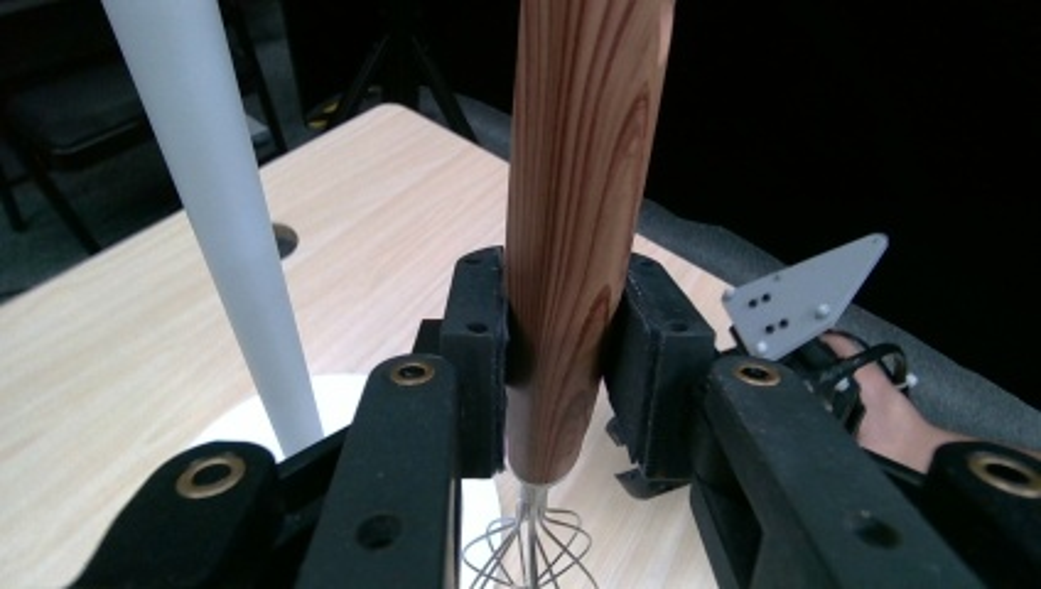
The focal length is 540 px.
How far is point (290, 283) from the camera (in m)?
0.445
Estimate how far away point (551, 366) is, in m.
0.095
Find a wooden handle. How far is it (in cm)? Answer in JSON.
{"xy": [595, 42], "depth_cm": 6.7}
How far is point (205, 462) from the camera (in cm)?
6.0
